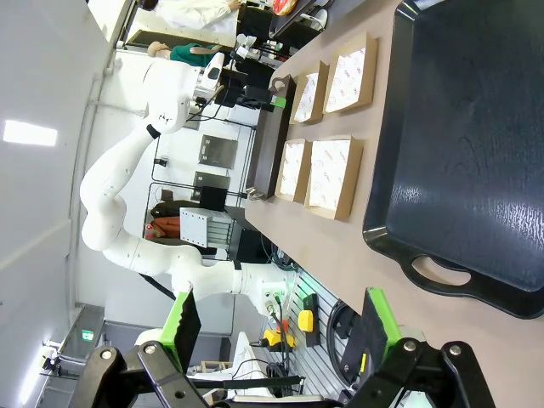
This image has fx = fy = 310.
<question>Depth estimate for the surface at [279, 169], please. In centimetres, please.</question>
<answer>That's 88.9 cm.</answer>
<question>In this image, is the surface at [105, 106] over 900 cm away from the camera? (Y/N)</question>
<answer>N.</answer>
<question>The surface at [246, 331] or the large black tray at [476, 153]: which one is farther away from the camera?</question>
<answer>Farther: the surface at [246, 331]</answer>
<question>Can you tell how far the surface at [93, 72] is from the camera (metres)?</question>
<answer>The camera is 3.258 m from the surface at [93, 72].</answer>
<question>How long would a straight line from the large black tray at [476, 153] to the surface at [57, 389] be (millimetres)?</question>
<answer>Estimated: 4039 mm.</answer>
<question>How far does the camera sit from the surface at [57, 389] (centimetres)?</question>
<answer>Roughly 246.1 cm.</answer>
